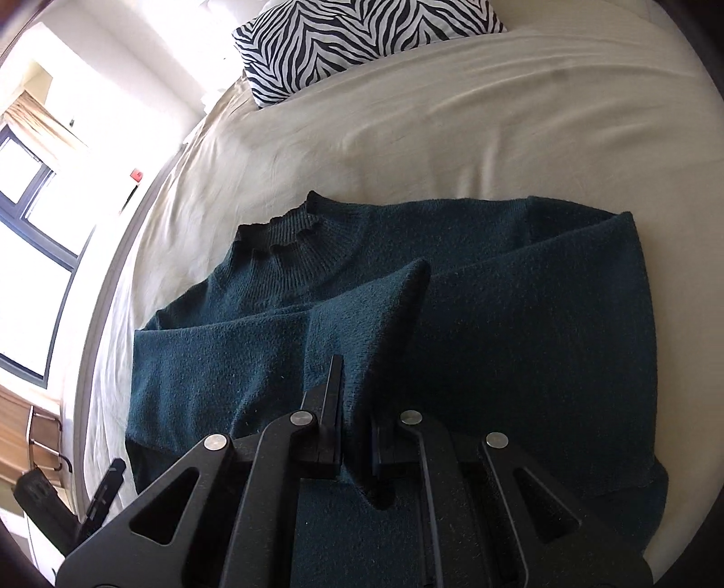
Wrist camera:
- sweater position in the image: [521, 339]
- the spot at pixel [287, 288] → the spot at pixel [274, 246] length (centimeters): 4.9
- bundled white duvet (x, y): not visible
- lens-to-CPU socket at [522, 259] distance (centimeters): can't see any CPU socket
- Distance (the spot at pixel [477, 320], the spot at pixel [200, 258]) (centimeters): 34.0
